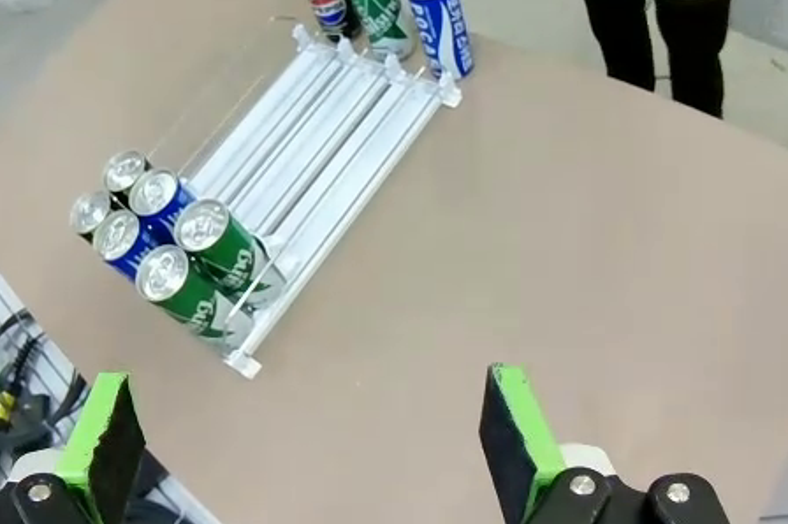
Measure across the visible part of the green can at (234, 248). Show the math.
Physical span ≈ 5.3 cm
Opposite edges: (207, 275), (250, 234)
Span in pixels = √((250 − 207)² + (275 − 234)²) = 59 px
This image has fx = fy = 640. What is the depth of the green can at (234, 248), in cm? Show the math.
Distance = focal length × physical span / span in pixels = 640 × 5.3 / 59 = 57.5 cm
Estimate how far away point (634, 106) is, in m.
0.619
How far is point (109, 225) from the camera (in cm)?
57.4
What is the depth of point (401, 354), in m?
0.567
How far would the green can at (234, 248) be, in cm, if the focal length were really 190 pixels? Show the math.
Distance = focal length × physical span / span in pixels = 190 × 5.3 / 59 = 17.1 cm
